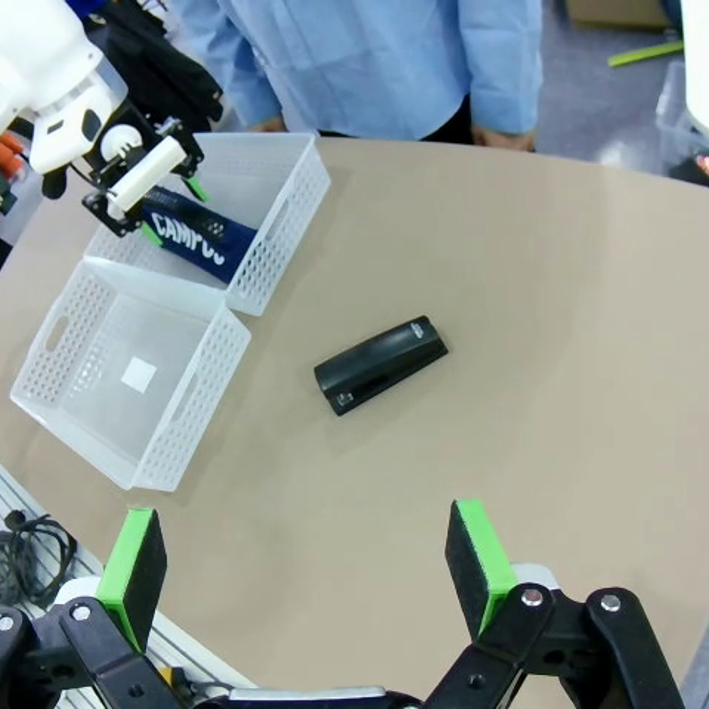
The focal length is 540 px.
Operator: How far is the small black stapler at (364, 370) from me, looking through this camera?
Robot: approx. 457 mm
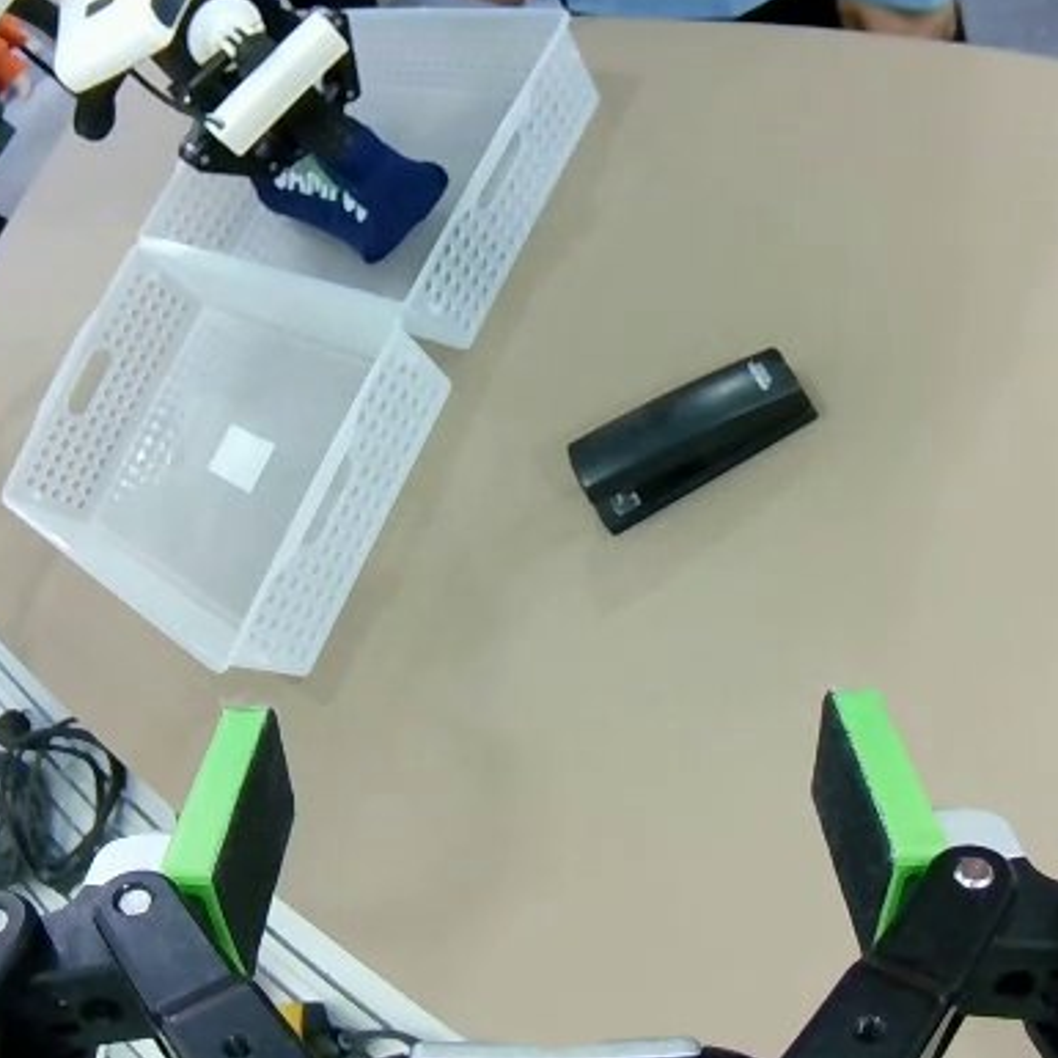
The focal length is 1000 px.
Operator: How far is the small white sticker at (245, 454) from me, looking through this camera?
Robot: approx. 645 mm
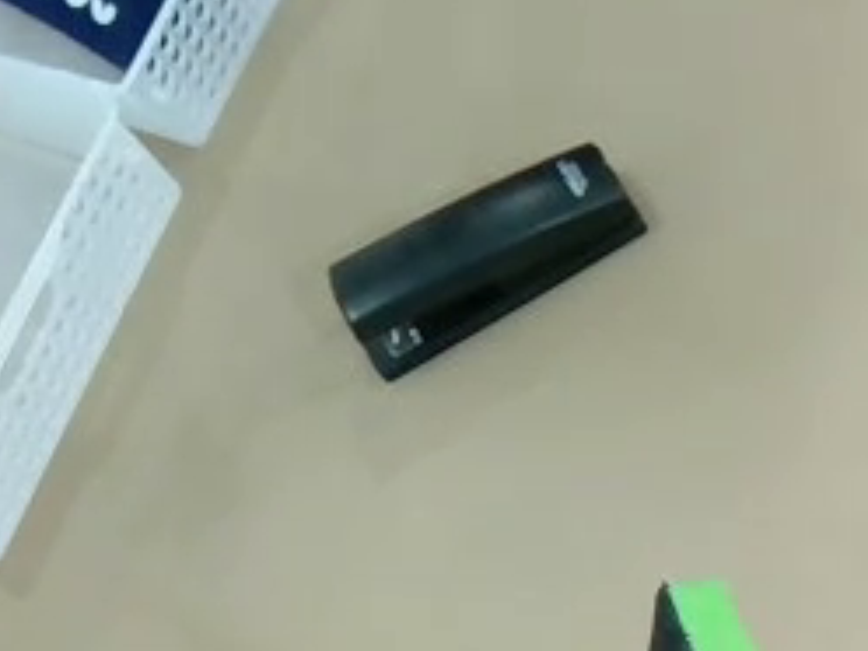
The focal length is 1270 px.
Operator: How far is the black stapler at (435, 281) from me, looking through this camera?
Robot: approx. 458 mm
